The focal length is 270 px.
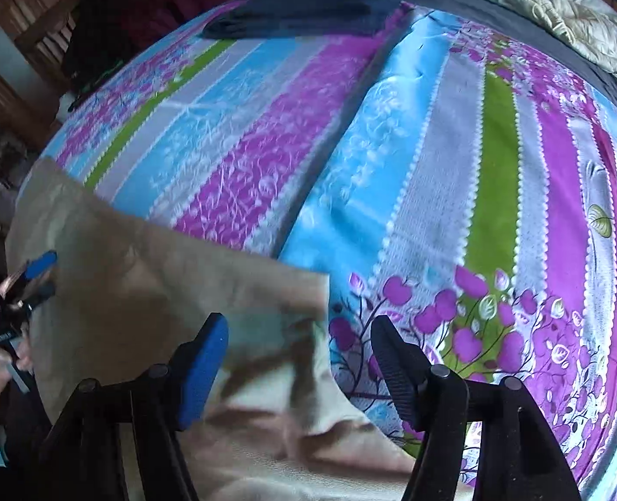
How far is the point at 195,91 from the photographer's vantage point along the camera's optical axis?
0.965ft

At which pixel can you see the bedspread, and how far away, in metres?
(432, 168), 0.193 metres

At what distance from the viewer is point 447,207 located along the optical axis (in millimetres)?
178

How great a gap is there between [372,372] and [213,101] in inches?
12.84

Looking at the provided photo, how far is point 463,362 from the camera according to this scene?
0.434ft

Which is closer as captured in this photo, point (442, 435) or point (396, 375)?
point (442, 435)

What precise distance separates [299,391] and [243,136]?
0.226 meters

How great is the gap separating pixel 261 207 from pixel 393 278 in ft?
0.363

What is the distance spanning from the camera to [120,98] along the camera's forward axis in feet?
1.123

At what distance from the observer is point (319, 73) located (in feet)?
0.876

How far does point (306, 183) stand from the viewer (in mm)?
201

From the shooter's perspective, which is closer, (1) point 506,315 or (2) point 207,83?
(1) point 506,315

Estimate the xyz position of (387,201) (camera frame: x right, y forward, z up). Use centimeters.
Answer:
(5.7, 18.3, 3.5)

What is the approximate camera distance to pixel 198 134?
25.5cm

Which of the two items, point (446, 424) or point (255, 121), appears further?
point (255, 121)

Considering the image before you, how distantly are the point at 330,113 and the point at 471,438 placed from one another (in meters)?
0.286

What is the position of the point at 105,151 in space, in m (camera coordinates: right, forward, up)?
(-0.293, 0.283, 0.145)

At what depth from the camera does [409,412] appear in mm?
67
